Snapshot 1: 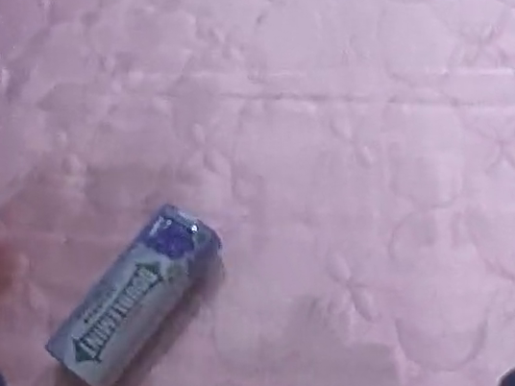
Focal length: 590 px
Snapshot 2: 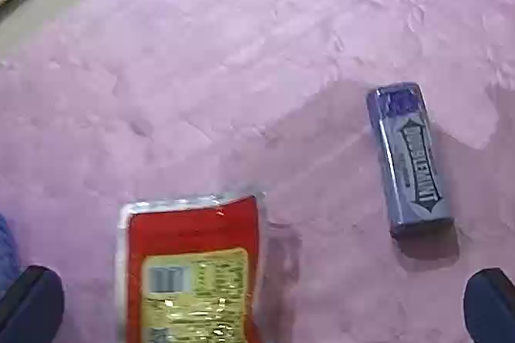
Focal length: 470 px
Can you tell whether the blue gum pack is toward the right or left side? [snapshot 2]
right

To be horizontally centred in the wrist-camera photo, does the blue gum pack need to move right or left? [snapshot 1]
right

